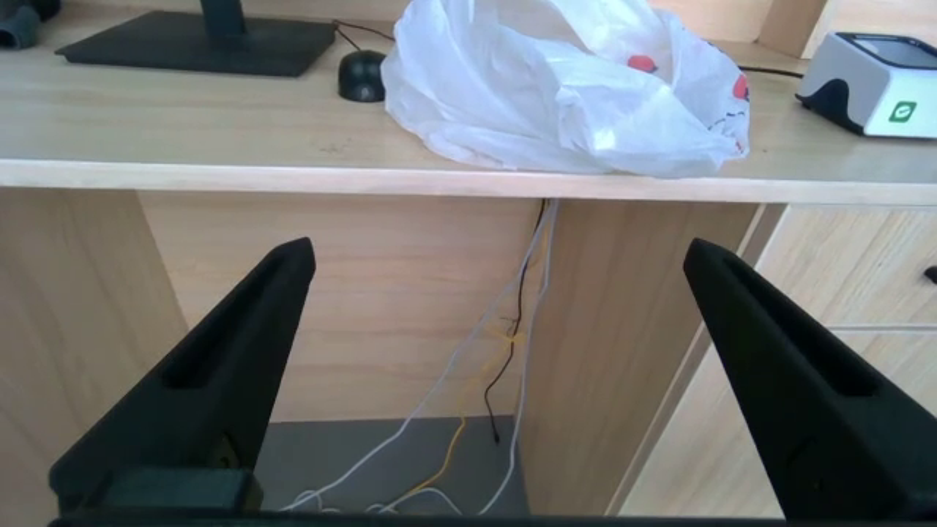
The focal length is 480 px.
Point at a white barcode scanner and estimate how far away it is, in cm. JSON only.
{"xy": [871, 81], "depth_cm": 40.5}
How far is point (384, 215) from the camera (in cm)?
81.7
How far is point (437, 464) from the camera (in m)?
1.07
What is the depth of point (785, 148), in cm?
39.8
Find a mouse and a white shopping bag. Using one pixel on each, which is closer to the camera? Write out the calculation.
Mouse: pixel (362, 73), depth ~ 41.6 cm
White shopping bag: pixel (564, 81), depth ~ 28.9 cm
Compare the depths: 28.9 < 41.6
Closer: white shopping bag
